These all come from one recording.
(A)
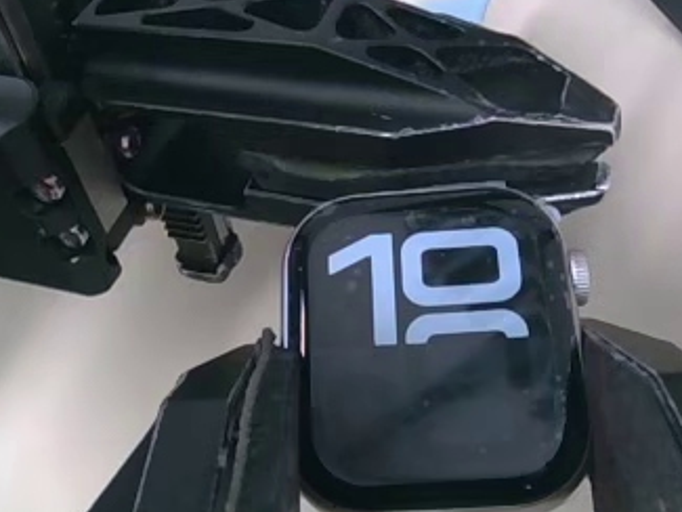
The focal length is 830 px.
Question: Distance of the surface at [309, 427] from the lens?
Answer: 0.094m

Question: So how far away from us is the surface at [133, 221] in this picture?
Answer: 0.132m

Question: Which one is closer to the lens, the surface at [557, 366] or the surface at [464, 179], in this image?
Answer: the surface at [557, 366]

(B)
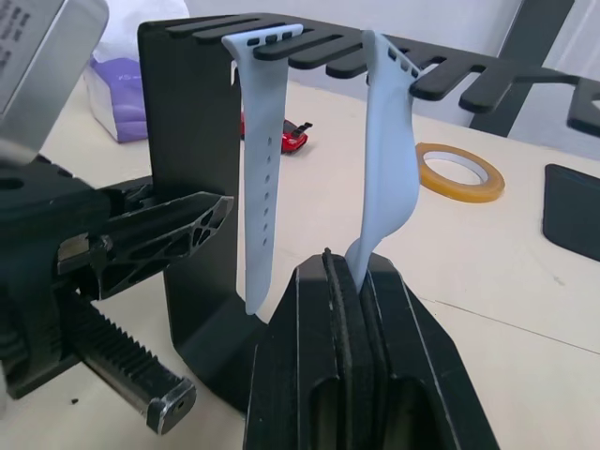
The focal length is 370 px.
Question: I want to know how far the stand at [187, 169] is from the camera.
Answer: 0.143m

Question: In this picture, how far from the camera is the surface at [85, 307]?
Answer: 0.105m

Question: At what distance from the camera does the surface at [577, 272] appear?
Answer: 0.321m

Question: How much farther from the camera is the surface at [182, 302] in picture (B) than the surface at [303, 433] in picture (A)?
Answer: 0.086m

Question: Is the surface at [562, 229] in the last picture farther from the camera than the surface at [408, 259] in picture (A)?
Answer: yes

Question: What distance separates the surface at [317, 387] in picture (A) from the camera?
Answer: 0.095m

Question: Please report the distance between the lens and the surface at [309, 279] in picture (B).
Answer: 0.073m

